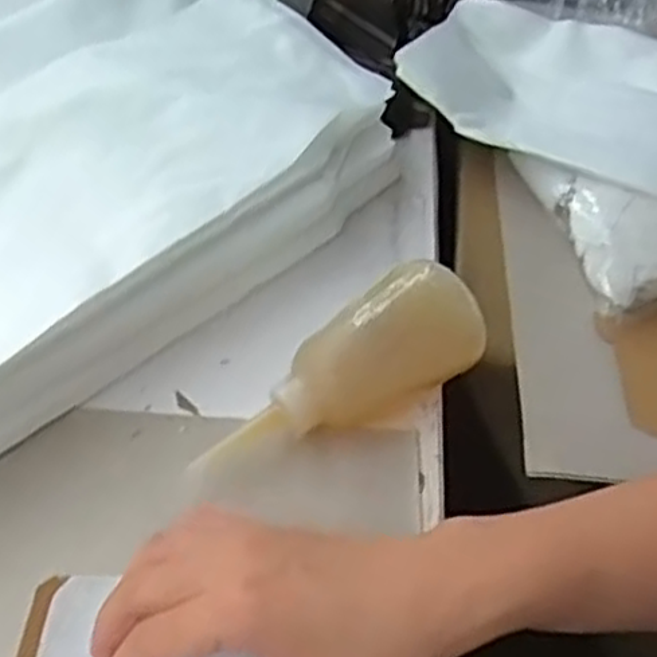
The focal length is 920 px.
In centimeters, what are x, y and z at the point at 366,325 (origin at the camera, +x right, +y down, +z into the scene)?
(2.0, -0.2, 47.9)

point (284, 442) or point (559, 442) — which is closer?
point (284, 442)

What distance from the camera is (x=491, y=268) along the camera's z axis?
0.606 meters

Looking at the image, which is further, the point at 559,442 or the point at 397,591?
the point at 559,442

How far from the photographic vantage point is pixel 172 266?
49.3 cm

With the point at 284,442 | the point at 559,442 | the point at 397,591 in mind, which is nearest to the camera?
the point at 397,591

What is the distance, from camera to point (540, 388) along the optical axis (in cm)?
55.0

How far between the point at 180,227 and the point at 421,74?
0.873ft

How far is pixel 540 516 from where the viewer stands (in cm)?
40.0

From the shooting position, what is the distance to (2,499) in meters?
0.466

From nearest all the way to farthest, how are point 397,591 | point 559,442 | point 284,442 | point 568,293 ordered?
point 397,591 → point 284,442 → point 559,442 → point 568,293

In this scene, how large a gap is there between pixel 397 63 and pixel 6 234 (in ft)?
1.041

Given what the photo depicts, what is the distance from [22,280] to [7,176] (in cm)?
7.7

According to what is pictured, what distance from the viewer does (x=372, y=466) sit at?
1.600 feet

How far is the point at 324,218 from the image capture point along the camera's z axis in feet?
1.903

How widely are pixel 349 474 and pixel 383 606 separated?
129 millimetres

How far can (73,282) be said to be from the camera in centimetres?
47.2

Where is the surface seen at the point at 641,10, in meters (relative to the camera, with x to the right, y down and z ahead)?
(0.250, -0.254, 0.718)

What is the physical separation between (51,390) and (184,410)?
0.072m

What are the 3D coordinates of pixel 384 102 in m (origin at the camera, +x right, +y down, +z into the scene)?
(0.037, -0.147, 0.591)

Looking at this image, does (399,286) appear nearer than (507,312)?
Yes

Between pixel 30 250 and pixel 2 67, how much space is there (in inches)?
9.60

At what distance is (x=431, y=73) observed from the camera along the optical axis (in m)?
0.682
